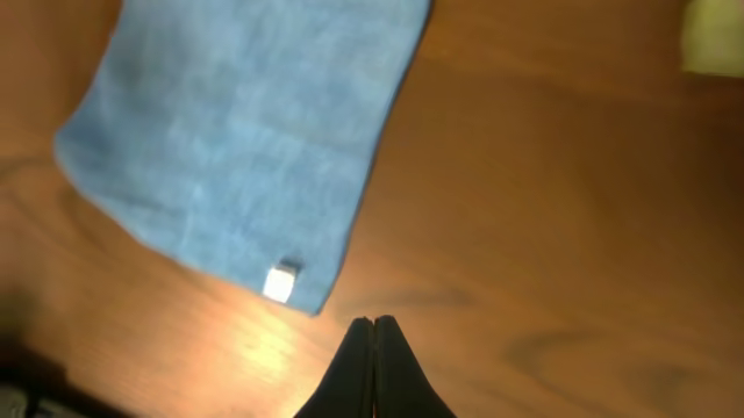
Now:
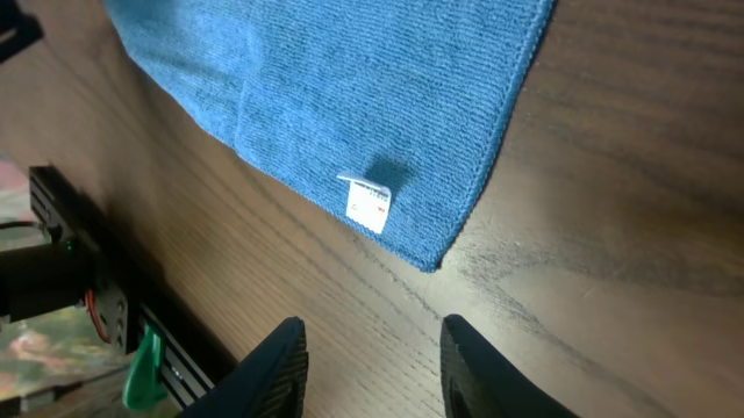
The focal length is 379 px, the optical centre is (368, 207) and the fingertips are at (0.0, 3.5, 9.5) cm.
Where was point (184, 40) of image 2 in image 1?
[136, 184]
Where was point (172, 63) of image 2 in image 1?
[124, 199]
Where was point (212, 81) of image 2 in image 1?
[159, 214]
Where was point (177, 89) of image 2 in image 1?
[126, 218]
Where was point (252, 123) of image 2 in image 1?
[196, 242]
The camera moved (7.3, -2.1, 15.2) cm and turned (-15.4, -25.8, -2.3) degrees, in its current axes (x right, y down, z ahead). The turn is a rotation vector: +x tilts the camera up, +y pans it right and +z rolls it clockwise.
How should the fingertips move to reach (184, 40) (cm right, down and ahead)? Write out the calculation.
Same point in image 1: (136, 184)
Lens distortion: small
Without the rotation = (136, 184) rotated by (15.4, 25.8, 2.3) degrees = (328, 82)
Disparity in x = 328 - 184 = 144 px
Pixels from centre = 328 - 368 = -40 px
Depth = (focal length * move right - pixels from centre * move ahead) / disparity = (379 * 7.3 - (-40) * 15.2) / 144 = (2766.7 - (-608)) / 144 = 3374.7 / 144 = 23.4 cm
Right of the camera ~ -11.6 cm
Down from the camera ~ -10.5 cm
Offset = (right, down, depth) - fingertips = (-11.6, -10.5, 23.4) - (0.0, 3.5, 9.5) = (-11.6, -14.0, 13.9) cm
Between the fingers? no
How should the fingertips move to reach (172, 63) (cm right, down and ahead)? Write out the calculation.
Same point in image 1: (124, 199)
Lens distortion: small
Without the rotation = (124, 199) rotated by (15.4, 25.8, 2.3) degrees = (320, 96)
Disparity in x = 320 - 172 = 148 px
Pixels from centre = 320 - 368 = -48 px
Depth = (focal length * move right - pixels from centre * move ahead) / disparity = (379 * 7.3 - (-48) * 15.2) / 148 = (2766.7 - (-729.6)) / 148 = 3496.3 / 148 = 23.6 cm
Right of the camera ~ -12.4 cm
Down from the camera ~ -9.1 cm
Offset = (right, down, depth) - fingertips = (-12.4, -9.1, 23.6) - (0.0, 3.5, 9.5) = (-12.4, -12.6, 14.1) cm
Between the fingers? no
